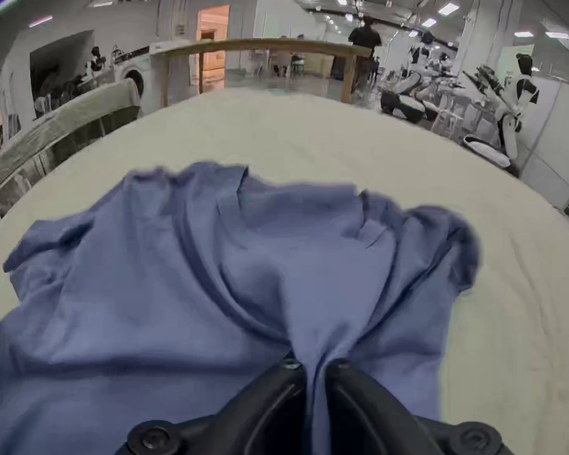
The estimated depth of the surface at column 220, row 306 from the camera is 135 mm.
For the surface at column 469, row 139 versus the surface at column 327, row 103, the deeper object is the surface at column 469, row 139.
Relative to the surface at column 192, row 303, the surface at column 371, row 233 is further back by 31 mm.
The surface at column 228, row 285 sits 138 mm from the camera.
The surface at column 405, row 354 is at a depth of 123 mm.
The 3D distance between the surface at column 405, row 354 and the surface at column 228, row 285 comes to 133 mm.
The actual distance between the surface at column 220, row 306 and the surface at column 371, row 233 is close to 125 mm.
